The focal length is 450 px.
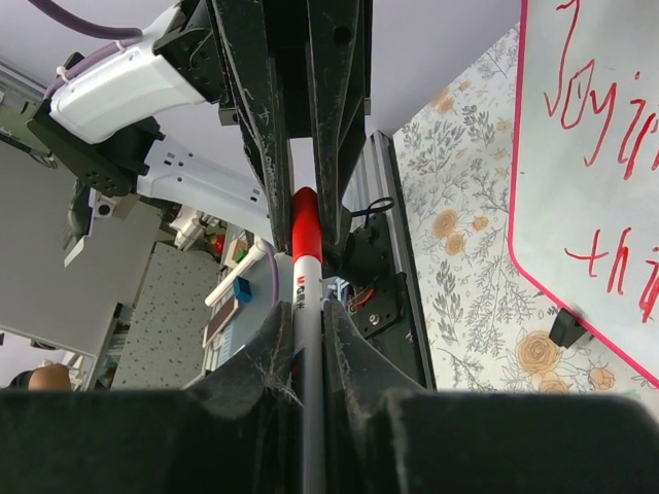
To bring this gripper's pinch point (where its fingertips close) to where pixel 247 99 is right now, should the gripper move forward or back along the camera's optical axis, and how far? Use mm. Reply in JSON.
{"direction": "forward", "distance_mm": 28}

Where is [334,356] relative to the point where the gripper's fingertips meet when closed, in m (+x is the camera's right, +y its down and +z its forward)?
(0.008, 0.003, -0.056)

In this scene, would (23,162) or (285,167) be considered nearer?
(285,167)

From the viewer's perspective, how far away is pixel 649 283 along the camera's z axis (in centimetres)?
28.6

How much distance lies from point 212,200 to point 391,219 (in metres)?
0.279

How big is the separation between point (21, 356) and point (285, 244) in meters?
2.939

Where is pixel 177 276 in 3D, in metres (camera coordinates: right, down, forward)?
(-0.902, 0.174, 2.604)

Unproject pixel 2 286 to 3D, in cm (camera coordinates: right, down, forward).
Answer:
(-152.2, 18.4, 199.1)

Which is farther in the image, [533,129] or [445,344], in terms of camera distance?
[445,344]

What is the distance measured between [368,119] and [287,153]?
0.677 m

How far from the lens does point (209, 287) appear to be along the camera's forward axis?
8.725 ft

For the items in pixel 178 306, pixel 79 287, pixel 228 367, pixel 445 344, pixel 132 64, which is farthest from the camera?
pixel 178 306

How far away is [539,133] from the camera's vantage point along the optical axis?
1.143ft

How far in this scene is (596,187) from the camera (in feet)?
1.007

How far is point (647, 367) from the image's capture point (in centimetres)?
30.5

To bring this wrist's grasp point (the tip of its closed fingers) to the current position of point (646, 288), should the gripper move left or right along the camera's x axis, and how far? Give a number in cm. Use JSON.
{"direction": "right", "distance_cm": 20.9}

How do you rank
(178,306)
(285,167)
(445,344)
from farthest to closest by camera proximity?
(178,306) > (445,344) > (285,167)

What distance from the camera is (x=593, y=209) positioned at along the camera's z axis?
315mm

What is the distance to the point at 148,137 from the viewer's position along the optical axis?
0.486m

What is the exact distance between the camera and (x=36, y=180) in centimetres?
231.6

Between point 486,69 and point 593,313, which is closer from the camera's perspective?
point 593,313

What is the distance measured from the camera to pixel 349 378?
80 millimetres

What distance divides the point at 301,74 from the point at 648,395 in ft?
1.078

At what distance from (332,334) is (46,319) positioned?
7.864 feet

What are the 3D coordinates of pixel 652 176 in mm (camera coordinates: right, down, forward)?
(187, -41, 264)

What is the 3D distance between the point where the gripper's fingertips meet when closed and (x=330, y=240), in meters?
0.041

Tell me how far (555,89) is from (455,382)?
28.7cm
